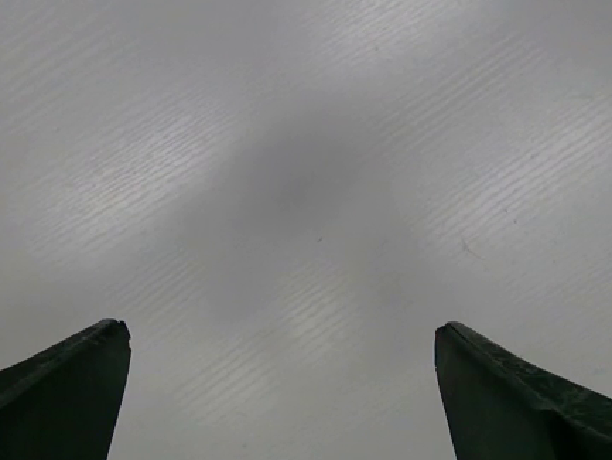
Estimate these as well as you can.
range to pixel <560, 273>: 12.6 inches.
depth reading for pixel <478, 374>: 4.5 inches.
pixel <280, 361> distance from viewpoint: 12.0 inches.
line length pixel <280, 361> to pixel <387, 104>: 5.9 inches.
pixel <156, 337> camera depth: 11.6 inches.
